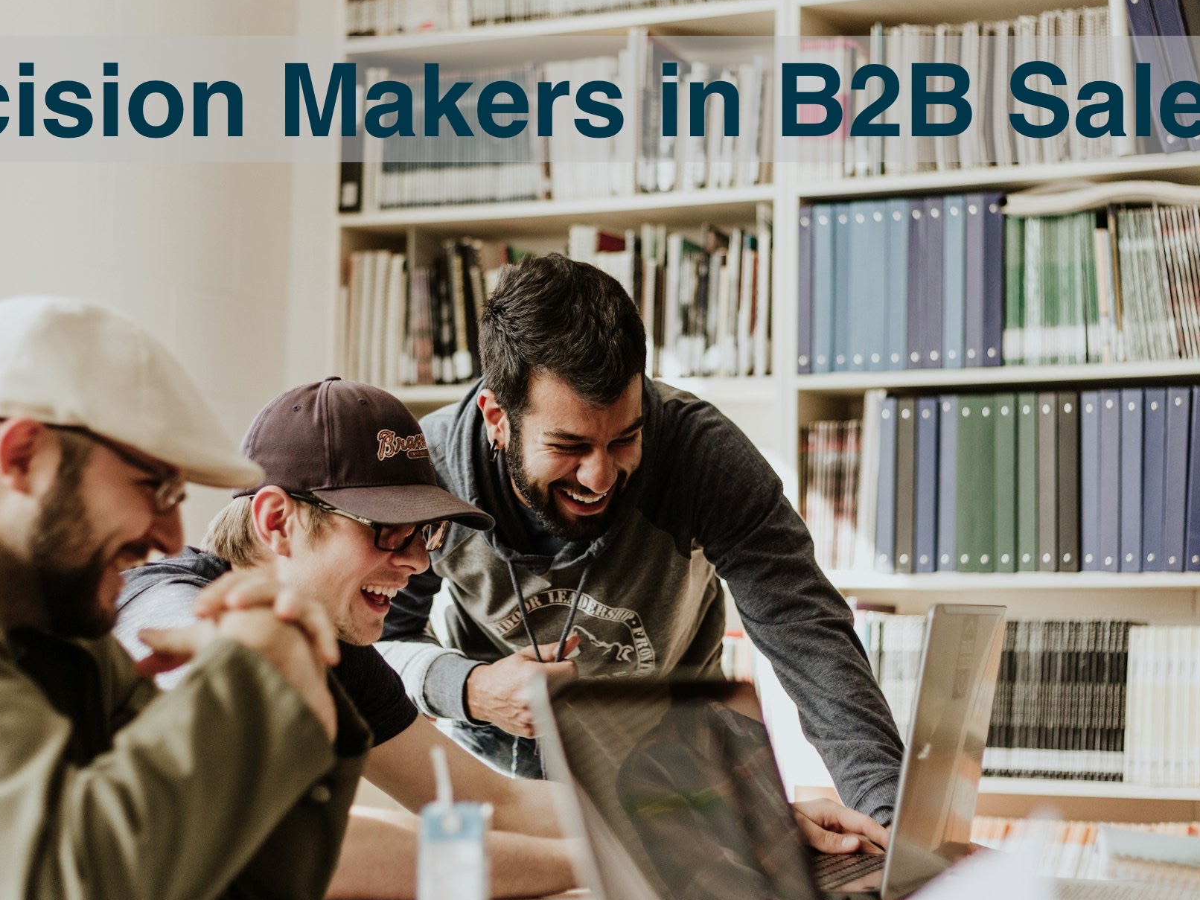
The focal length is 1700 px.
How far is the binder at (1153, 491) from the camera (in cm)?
298.6
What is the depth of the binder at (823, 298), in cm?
324.0
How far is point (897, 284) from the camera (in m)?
3.184
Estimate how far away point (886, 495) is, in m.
3.152
